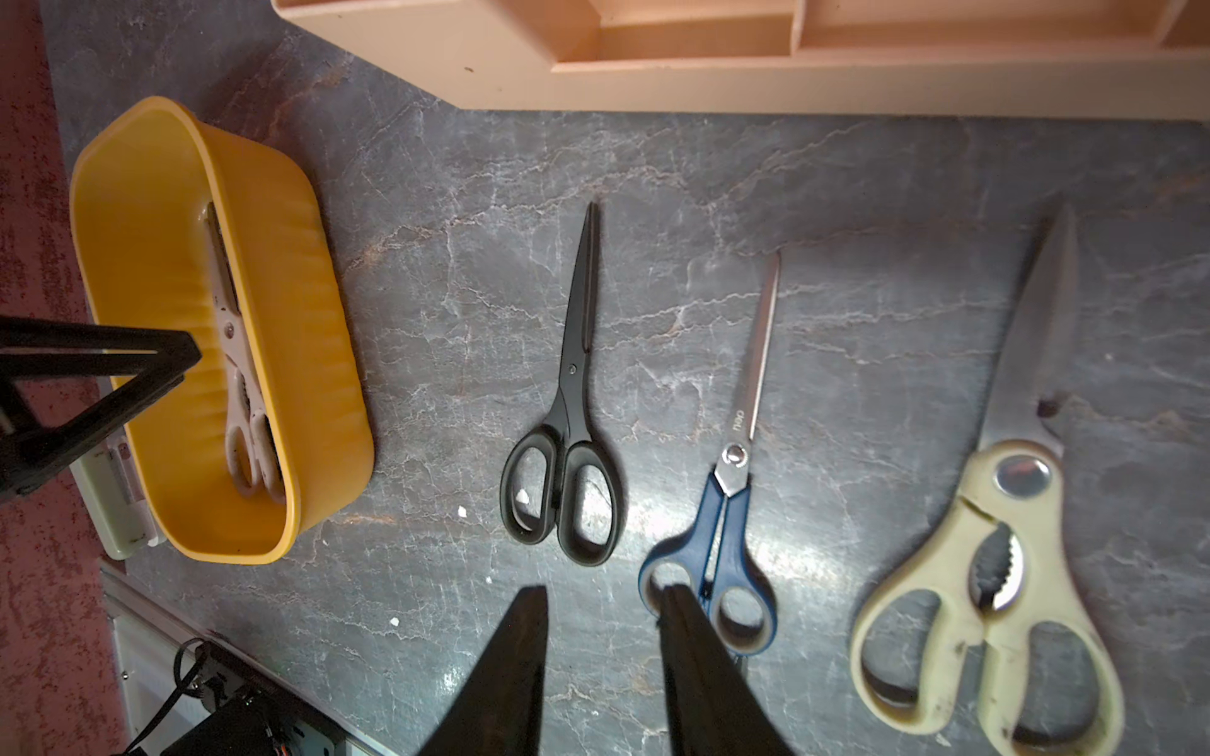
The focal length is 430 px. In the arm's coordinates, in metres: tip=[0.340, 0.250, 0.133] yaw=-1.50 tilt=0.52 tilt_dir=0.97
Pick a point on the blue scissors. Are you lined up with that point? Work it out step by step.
Blue scissors: at (745, 636)
Going straight down, the gripper lands at: (701, 449)
Gap right in the image ≈ 0.025 m
Gap up in the image ≈ -0.084 m
Image right, in the arm's axes = (cos(yaw), sin(yaw)) = (cos(-1.50), sin(-1.50)) = (0.071, -0.997)
Image up, in the arm's axes = (-sin(yaw), cos(yaw)) = (0.997, 0.071)
Move = gap right * image right + gap up * image up = 0.025 * (0.071, -0.997) + (-0.084) * (0.997, 0.071) = (-0.082, -0.031) m
Goal = tip + move = (0.340, 0.250) + (-0.082, -0.031) = (0.258, 0.219) m
Length of the move = sqrt((-0.082)^2 + (-0.031)^2) = 0.088 m
Lined up (within 0.02 m)? 0.088 >= 0.02, so no
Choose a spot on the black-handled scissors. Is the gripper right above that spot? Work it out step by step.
Black-handled scissors: at (564, 442)
Going straight down, the gripper lands at: (701, 449)
Gap right in the image ≈ -0.070 m
Gap up in the image ≈ -0.004 m
Image right, in the arm's axes = (cos(yaw), sin(yaw)) = (cos(-1.50), sin(-1.50)) = (0.071, -0.997)
Image up, in the arm's axes = (-sin(yaw), cos(yaw)) = (0.997, 0.071)
Move = gap right * image right + gap up * image up = -0.070 * (0.071, -0.997) + (-0.004) * (0.997, 0.071) = (-0.009, 0.070) m
Goal = tip + move = (0.340, 0.250) + (-0.009, 0.070) = (0.331, 0.320) m
Length of the move = sqrt((-0.009)^2 + 0.070^2) = 0.071 m
Lined up (within 0.02 m)? 0.071 >= 0.02, so no
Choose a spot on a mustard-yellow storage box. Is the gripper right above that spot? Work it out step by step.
Mustard-yellow storage box: at (161, 164)
Going straight down, the gripper lands at: (701, 449)
Gap right in the image ≈ -0.337 m
Gap up in the image ≈ 0.144 m
Image right, in the arm's axes = (cos(yaw), sin(yaw)) = (cos(-1.50), sin(-1.50)) = (0.071, -0.997)
Image up, in the arm's axes = (-sin(yaw), cos(yaw)) = (0.997, 0.071)
Move = gap right * image right + gap up * image up = -0.337 * (0.071, -0.997) + 0.144 * (0.997, 0.071) = (0.120, 0.346) m
Goal = tip + move = (0.340, 0.250) + (0.120, 0.346) = (0.460, 0.596) m
Length of the move = sqrt(0.120^2 + 0.346^2) = 0.366 m
Lined up (within 0.02 m)? 0.366 >= 0.02, so no
